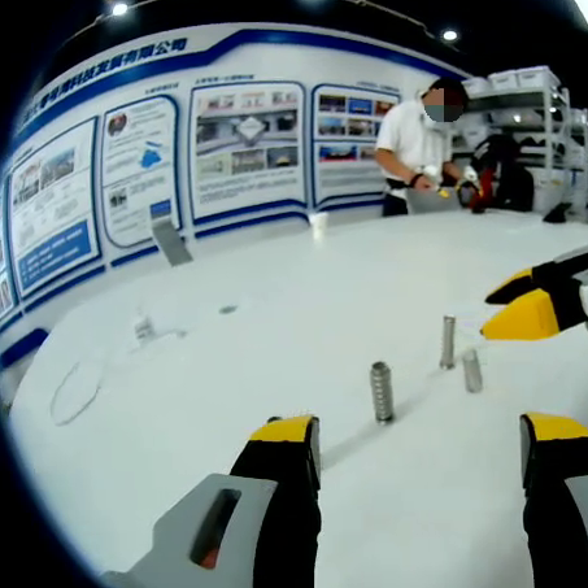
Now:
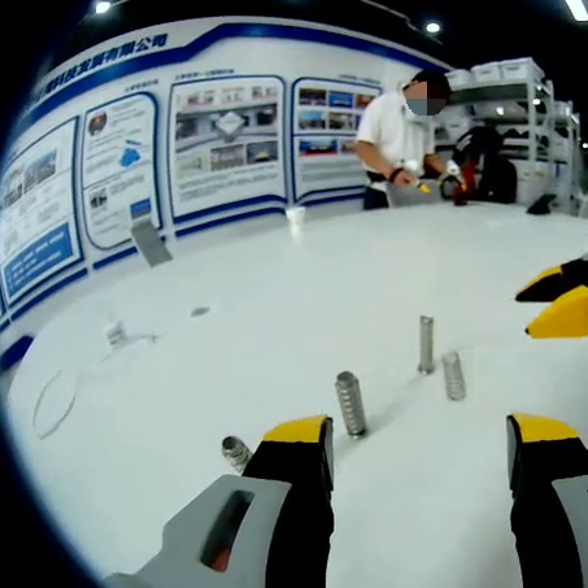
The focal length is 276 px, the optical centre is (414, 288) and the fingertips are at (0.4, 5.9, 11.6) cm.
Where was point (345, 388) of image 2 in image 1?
[379, 376]
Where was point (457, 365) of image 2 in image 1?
[475, 362]
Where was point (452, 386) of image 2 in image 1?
[471, 381]
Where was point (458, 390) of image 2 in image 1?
[477, 385]
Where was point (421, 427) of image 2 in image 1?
[441, 417]
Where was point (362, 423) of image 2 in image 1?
[390, 410]
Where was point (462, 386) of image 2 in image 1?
[480, 382]
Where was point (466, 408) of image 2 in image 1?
[483, 403]
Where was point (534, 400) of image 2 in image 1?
[549, 397]
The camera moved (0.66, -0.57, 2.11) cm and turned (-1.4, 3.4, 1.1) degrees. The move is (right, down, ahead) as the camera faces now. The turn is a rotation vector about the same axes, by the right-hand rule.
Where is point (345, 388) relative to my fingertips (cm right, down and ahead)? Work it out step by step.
Match in image 1: (379, 376)
Lens distortion: too large to triangulate
Depth by eye ≈ 16.2 cm
Right of the camera ≈ -4.4 cm
Down from the camera ≈ 6.3 cm
From the fingertips = (right, down, depth) − fingertips = (-4.4, 6.3, 16.2) − (0.4, 5.9, 11.6) = (-4.8, 0.4, 4.6) cm
Between the fingers? no
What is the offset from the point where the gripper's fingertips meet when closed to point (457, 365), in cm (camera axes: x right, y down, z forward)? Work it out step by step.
Match in image 1: (475, 362)
Lens distortion: small
Without the rotation = (475, 362) rotated by (1.4, -3.4, -1.1) degrees = (459, 353)
Disparity in y = 353 − 365 = -12 px
Pixels from centre = 353 − 288 = 65 px
Depth = (focal length × move down − pixels from centre × move ahead) ÷ disparity = (276 × (-0.57) − 65 × 2.11) ÷ (-12) = (-157.32 − 137.15) ÷ (-12) = -294.47 ÷ (-12) = 24.5 cm
Right of the camera ≈ 3.9 cm
Down from the camera ≈ 7.1 cm
From the fingertips = (right, down, depth) − fingertips = (3.9, 7.1, 24.5) − (0.4, 5.9, 11.6) = (3.5, 1.2, 12.9) cm
Between the fingers? no
